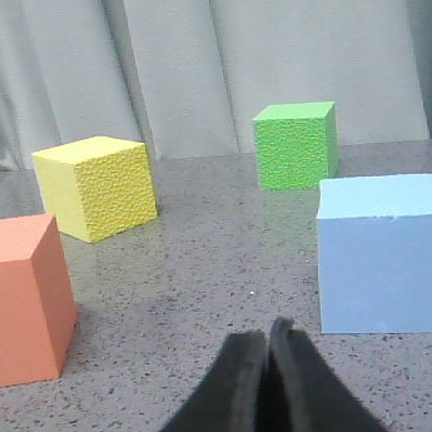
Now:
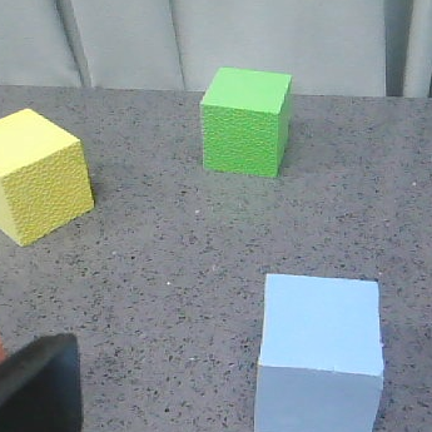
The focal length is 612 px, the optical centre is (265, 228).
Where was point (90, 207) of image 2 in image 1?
[154, 215]
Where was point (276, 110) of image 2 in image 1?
[322, 115]
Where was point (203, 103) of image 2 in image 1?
[255, 122]
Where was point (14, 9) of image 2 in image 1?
[91, 93]
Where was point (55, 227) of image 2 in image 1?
[121, 229]
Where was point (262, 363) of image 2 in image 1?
[319, 218]
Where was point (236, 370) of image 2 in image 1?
[299, 296]
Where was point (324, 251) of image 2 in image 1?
hidden
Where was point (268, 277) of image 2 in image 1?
[322, 181]
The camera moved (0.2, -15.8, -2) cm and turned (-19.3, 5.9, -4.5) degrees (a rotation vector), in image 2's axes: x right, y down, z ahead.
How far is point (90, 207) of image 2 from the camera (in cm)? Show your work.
Match in image 1: (154, 215)
Lens distortion: small
Corrected for the turn = (154, 215) rotated by (19.3, -5.9, 4.5) degrees = (87, -17)
Parallax in y = -17 − 207 = -224 px
Pixels from centre = -17 − 228 = -245 px
Depth = (focal length × move down − pixels from centre × move ahead) / parallax = (612 × (-15.8) − (-245) × (-2)) / (-224) = (-9669.6 − 490) / (-224) = -10159.6 / (-224) = 45.4 cm
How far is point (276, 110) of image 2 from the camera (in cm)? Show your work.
Match in image 1: (322, 115)
Lens distortion: small
Corrected for the turn = (322, 115) rotated by (19.3, -5.9, 4.5) degrees = (280, -117)
Parallax in y = -117 − 110 = -227 px
Pixels from centre = -117 − 228 = -345 px
Depth = (focal length × move down − pixels from centre × move ahead) / parallax = (612 × (-15.8) − (-345) × (-2)) / (-227) = (-9669.6 − 690) / (-227) = -10359.6 / (-227) = 45.6 cm
